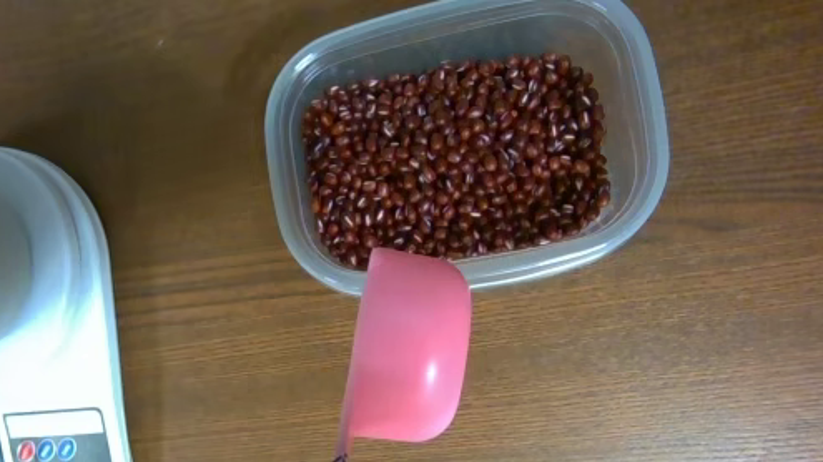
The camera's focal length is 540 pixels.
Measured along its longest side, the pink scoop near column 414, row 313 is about 3.9 centimetres.
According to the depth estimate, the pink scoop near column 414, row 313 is 10.9 centimetres from the camera.
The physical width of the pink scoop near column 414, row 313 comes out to 2.3 centimetres.
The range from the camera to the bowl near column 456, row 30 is 23.3 centimetres.
